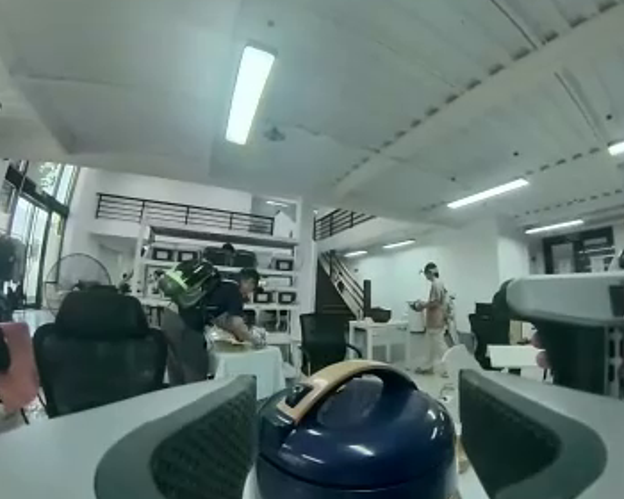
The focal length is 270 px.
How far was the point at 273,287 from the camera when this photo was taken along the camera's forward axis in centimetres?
336.9

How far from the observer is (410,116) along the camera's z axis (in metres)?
2.31

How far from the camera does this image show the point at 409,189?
13.138 feet

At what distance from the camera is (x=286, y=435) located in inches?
9.96

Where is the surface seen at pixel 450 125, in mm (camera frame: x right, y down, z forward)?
(1221, -1147, 2100)

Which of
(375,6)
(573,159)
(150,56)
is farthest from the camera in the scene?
(573,159)

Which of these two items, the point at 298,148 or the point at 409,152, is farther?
the point at 298,148

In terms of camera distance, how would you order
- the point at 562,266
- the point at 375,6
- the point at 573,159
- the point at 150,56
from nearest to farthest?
the point at 375,6, the point at 150,56, the point at 573,159, the point at 562,266

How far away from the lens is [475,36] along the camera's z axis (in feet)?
4.30

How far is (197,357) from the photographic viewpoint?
6.490 ft

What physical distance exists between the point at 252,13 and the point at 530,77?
78.21 inches

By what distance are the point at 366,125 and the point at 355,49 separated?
37.92 inches

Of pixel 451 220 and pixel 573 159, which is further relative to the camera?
pixel 451 220

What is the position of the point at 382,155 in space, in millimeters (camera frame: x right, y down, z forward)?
(800, -1107, 2970)

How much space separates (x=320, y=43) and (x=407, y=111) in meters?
1.07

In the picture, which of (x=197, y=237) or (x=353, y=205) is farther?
(x=353, y=205)

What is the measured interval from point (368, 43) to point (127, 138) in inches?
113.34

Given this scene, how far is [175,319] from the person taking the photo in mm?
1967

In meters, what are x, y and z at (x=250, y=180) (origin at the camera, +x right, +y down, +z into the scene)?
(-0.890, -0.973, 3.819)

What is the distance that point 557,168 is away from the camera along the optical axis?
2592 mm

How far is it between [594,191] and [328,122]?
451.7 centimetres

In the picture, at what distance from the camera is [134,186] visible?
7035mm

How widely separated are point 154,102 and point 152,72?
16.88 inches
